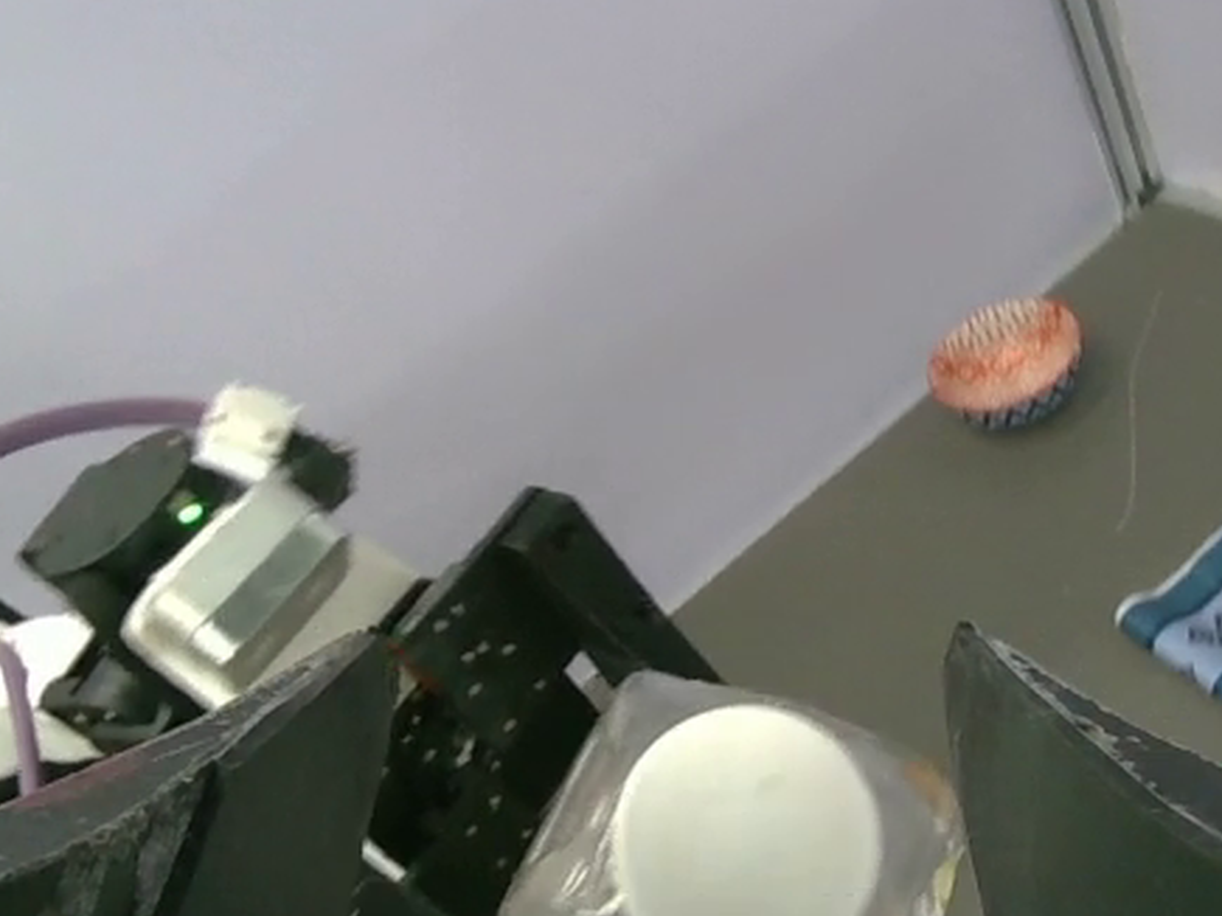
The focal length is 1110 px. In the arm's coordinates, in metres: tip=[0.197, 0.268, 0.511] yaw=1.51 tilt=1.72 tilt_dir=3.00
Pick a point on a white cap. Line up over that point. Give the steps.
White cap: pixel (748, 830)
Spot straight below the gripper: (751, 756)
Error right in the picture: about -0.003 m
Error up in the picture: about -0.009 m
Picture right, in the arm's axes = (cos(yaw), sin(yaw)) = (cos(1.51), sin(1.51)) = (0.061, 0.998)
Picture up, in the arm's axes = (-sin(yaw), cos(yaw)) = (-0.998, 0.061)
Move = error right * picture right + error up * picture up = -0.003 * (0.061, 0.998) + (-0.009) * (-0.998, 0.061) = (0.009, -0.004) m
Target = tip + move = (0.197, 0.268) + (0.009, -0.004) = (0.206, 0.264) m
Distance to move = sqrt(0.009^2 + (-0.004)^2) = 0.010 m
Lined up before moving (within 0.02 m)? 0.010 < 0.02, so yes
